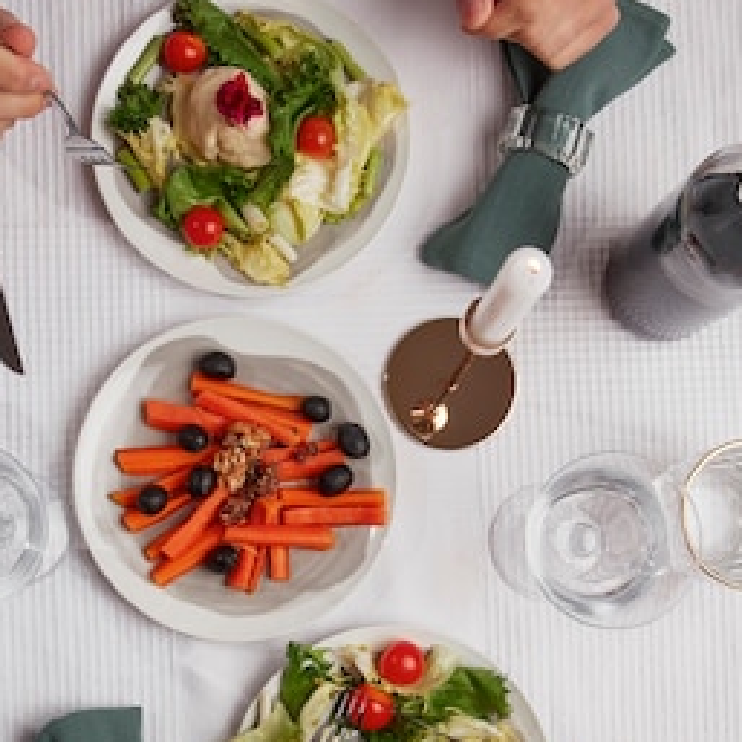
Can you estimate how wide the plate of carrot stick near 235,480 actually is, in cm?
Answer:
About 20.8 centimetres, judging by the image.
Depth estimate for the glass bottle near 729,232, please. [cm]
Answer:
Roughly 94.5 centimetres from the viewpoint.
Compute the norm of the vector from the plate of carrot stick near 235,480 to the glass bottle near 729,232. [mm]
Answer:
336 millimetres
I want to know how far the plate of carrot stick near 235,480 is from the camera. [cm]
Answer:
It's 101.5 centimetres away.
